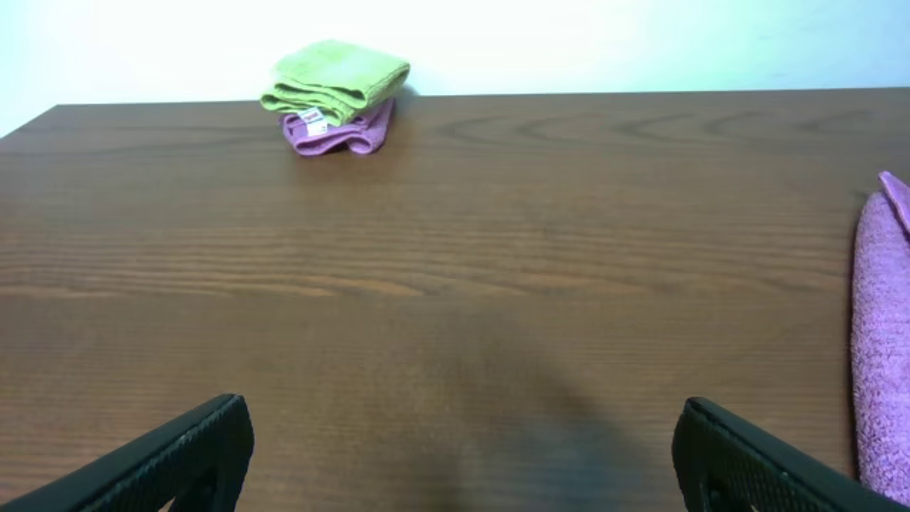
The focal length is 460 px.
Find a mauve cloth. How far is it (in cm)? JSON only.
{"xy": [361, 134], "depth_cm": 46.2}
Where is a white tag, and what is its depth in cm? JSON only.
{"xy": [310, 115], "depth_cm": 45.8}
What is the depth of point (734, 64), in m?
0.570
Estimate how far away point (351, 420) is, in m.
0.254
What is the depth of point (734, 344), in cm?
28.4
